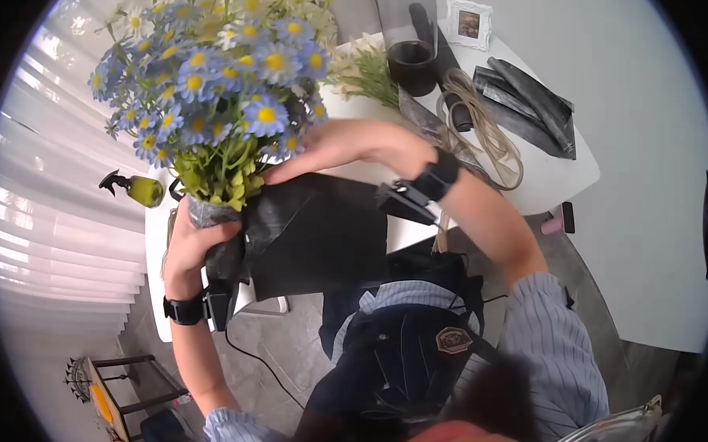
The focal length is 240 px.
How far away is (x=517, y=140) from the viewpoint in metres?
0.366

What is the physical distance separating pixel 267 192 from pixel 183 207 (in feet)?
0.325

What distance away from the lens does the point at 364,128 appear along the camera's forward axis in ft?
0.668

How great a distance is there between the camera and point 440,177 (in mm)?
207

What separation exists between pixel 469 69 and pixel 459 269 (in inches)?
18.64

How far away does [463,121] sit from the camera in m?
0.383

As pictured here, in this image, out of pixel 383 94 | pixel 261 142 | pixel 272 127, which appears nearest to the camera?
pixel 272 127

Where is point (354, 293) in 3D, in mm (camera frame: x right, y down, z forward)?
(1, 157, 506)

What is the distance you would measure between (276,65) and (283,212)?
0.612ft

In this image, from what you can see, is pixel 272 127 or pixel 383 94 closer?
pixel 272 127

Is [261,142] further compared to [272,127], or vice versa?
[261,142]

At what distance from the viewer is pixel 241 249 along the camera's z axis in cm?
25.7

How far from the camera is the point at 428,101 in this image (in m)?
0.433

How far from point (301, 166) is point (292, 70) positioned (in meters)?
0.118

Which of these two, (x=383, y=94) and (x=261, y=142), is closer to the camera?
(x=261, y=142)

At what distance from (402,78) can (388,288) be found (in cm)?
45.6

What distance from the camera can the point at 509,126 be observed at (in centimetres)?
37.4

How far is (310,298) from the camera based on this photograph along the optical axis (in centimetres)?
115.7

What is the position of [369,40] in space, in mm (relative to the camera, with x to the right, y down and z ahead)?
(35, -419, 441)

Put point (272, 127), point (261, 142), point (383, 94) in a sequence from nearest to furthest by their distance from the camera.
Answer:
point (272, 127) < point (261, 142) < point (383, 94)

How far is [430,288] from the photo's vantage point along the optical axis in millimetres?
447

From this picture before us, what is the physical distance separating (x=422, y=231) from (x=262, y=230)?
0.824ft

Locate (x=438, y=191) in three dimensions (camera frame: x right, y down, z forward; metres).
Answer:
(0.081, -0.028, 0.221)
